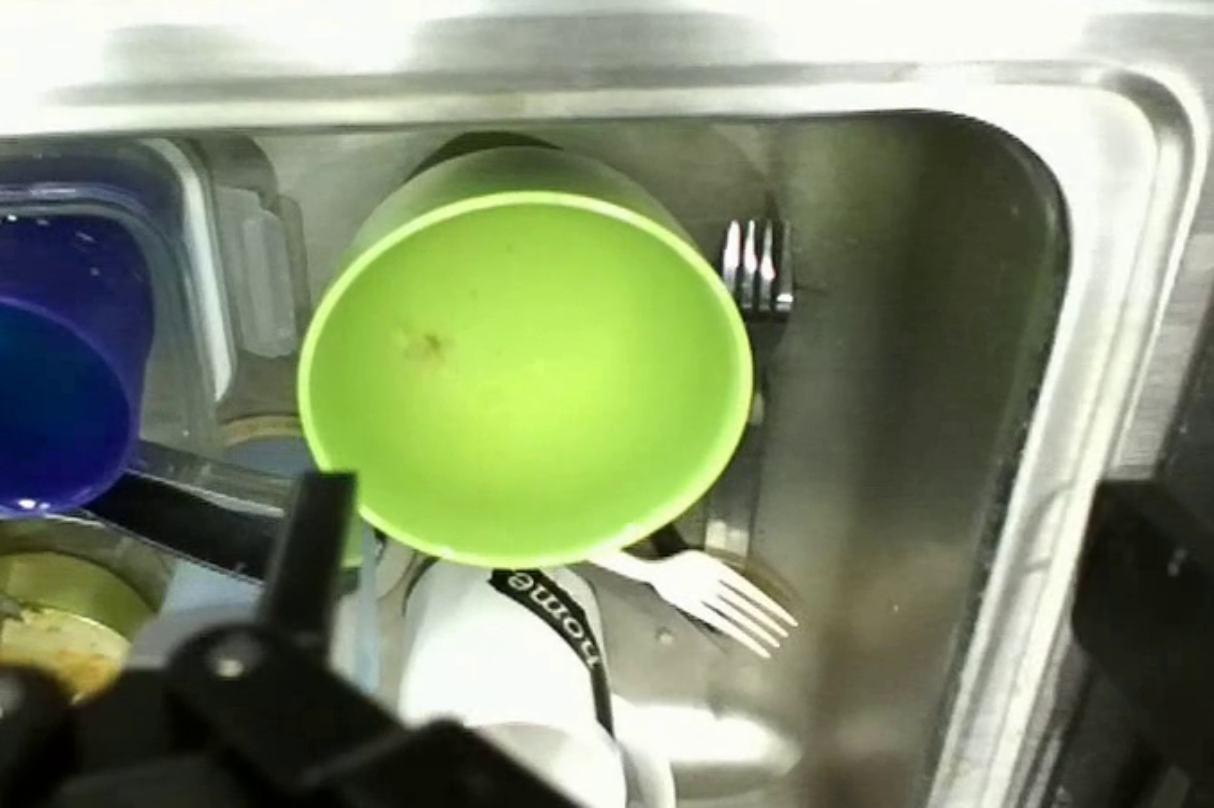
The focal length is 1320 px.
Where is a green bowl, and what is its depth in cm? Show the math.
Pixel: (521, 385)
Edges: (379, 208), (658, 527)
Apparent span = √((658 − 379)² + (527 − 208)²) = 424 px
Real span ≈ 14.3 cm
Depth = focal length × real span ÷ apparent span = 1320 × 14.3 ÷ 424 = 44.5 cm
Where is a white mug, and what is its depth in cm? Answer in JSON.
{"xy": [505, 636], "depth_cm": 50.9}
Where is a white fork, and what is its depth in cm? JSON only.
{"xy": [688, 579], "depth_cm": 56.1}
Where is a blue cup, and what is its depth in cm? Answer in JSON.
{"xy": [2, 363], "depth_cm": 43.7}
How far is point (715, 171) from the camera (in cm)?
47.1
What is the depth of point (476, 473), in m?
0.47
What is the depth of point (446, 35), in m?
0.32
